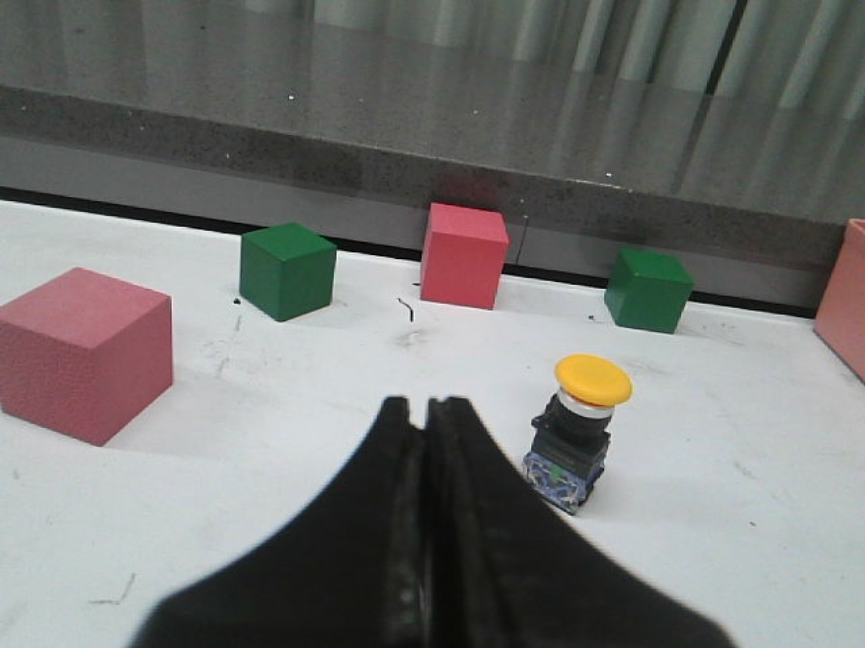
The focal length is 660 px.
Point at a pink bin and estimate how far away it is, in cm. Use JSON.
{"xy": [839, 324], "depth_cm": 54.8}
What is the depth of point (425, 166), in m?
0.54
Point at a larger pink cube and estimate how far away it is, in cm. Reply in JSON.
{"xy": [85, 340], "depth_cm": 30.7}
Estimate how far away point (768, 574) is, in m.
0.33
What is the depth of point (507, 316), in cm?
51.9
